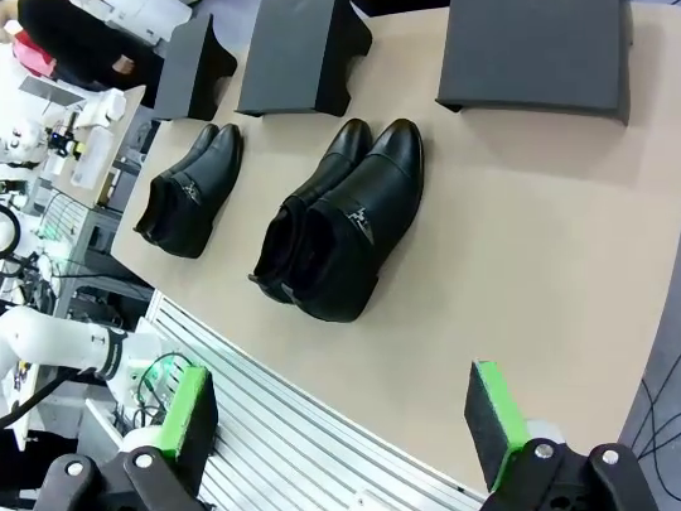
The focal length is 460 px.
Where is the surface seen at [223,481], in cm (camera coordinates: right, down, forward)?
(-23.2, 45.6, 82.4)

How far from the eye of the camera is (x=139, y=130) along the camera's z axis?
2.215 meters

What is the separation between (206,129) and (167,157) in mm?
237

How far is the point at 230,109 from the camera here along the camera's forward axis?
934 mm

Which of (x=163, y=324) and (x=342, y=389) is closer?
(x=342, y=389)

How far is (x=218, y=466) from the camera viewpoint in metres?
0.845

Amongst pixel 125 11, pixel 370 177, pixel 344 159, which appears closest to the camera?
pixel 370 177

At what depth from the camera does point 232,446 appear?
835 millimetres

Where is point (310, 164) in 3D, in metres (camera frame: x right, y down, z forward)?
(-0.046, -0.142, 0.706)

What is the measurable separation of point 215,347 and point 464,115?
2.294ft

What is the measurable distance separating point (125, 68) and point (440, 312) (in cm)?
229.1

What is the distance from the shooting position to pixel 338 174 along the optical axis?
58.8 cm

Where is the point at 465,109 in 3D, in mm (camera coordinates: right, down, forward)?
(161, -186, 550)

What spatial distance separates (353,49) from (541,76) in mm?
352

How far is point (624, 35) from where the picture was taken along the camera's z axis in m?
0.373

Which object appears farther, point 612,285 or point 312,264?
point 312,264

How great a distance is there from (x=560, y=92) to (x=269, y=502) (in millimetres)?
774

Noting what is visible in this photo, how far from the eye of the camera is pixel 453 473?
427 mm

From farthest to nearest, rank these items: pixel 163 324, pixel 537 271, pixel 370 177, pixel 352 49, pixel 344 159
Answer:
1. pixel 163 324
2. pixel 352 49
3. pixel 344 159
4. pixel 370 177
5. pixel 537 271

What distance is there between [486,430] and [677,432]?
1.225 meters

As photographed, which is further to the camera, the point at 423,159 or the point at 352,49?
the point at 352,49

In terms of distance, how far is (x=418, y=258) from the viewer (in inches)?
21.04

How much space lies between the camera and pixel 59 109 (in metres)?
2.406
